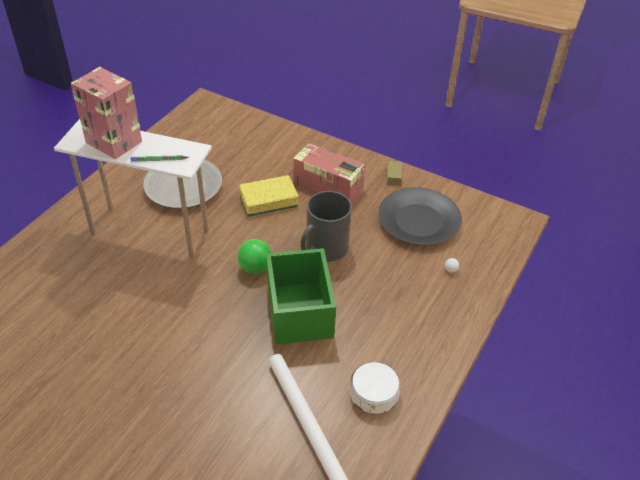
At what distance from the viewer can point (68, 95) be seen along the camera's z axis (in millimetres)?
3094

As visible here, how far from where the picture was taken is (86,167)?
2766 mm

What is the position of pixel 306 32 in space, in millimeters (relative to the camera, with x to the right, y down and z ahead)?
(-64, -990, 3506)

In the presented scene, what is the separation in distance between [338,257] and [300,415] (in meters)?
0.377

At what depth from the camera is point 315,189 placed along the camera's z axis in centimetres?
161.3

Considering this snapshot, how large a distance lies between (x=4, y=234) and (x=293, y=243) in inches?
56.38

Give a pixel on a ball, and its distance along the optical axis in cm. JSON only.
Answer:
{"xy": [253, 256], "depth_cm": 139.7}

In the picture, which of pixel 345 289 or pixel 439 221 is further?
pixel 439 221

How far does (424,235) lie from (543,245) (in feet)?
3.769

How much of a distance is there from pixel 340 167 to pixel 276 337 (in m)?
0.436

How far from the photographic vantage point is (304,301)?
1.392m

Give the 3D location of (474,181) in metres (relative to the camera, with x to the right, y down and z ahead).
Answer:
(0.581, -0.220, 2.762)

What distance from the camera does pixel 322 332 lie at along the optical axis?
4.327 feet

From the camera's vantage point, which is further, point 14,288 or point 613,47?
point 613,47

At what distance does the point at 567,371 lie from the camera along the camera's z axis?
216.3 cm

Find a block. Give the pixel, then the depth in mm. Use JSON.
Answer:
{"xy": [394, 173], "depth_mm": 1633}

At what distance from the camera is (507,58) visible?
338.3 cm

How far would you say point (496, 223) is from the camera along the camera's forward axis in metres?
1.560

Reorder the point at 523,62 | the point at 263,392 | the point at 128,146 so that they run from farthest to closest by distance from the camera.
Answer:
the point at 523,62, the point at 128,146, the point at 263,392
